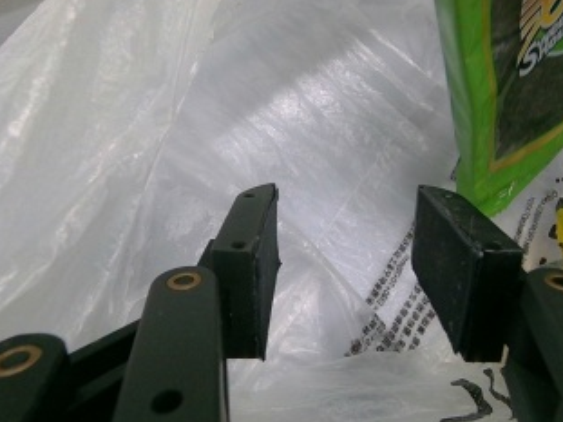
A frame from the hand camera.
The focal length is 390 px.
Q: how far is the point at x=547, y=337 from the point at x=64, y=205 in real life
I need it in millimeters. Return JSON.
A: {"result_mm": 141}
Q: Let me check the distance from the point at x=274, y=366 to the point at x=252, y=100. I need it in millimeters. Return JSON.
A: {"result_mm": 113}
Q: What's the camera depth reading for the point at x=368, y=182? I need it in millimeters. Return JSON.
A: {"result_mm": 184}
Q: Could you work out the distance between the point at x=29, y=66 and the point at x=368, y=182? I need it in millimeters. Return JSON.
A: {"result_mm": 144}
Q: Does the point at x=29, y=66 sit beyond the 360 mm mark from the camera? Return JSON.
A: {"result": false}
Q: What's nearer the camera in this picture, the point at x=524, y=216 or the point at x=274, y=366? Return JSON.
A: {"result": "point at x=274, y=366"}
